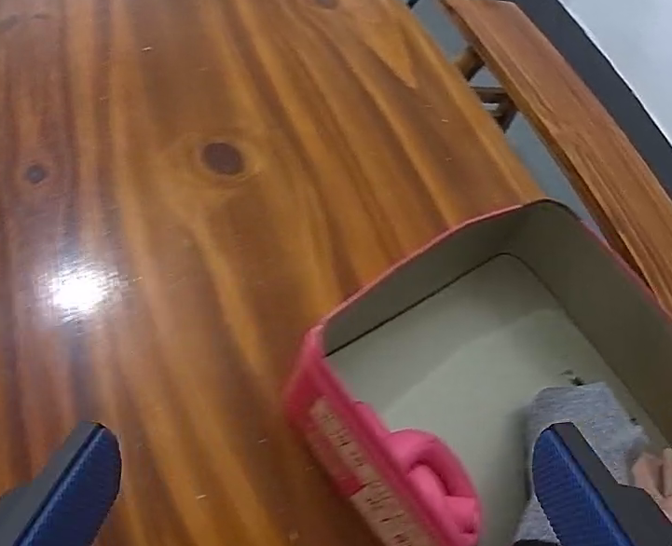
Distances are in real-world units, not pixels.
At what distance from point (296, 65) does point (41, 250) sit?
22.8cm

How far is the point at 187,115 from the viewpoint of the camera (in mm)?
345

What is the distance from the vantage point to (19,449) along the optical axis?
0.696 feet

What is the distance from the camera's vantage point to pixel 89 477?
9.3 centimetres

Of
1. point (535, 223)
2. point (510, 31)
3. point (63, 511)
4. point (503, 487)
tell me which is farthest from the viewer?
point (510, 31)

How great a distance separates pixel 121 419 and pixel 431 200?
224 mm

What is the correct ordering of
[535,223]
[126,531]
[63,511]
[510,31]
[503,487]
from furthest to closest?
[510,31] > [535,223] > [503,487] > [126,531] > [63,511]

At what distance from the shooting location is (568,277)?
31.3 centimetres

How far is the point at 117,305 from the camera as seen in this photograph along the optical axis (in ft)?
0.864

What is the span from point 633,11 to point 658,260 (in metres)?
1.072

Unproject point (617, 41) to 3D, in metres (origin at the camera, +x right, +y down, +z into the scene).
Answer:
(0.903, -0.735, 1.555)

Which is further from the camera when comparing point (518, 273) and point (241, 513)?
point (518, 273)

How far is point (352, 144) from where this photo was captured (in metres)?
0.363

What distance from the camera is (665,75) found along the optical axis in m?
1.416

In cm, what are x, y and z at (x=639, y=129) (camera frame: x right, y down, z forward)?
(93.7, -43.6, 153.9)

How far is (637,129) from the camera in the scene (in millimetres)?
1545

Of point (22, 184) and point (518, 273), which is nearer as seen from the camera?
point (22, 184)

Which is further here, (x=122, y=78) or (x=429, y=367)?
(x=122, y=78)

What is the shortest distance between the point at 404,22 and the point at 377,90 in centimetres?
11.6

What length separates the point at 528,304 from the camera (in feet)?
1.048

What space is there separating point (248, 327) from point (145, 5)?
0.960ft

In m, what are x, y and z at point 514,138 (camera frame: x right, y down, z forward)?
(0.533, -0.401, 1.615)

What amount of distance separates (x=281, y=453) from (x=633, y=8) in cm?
179.0
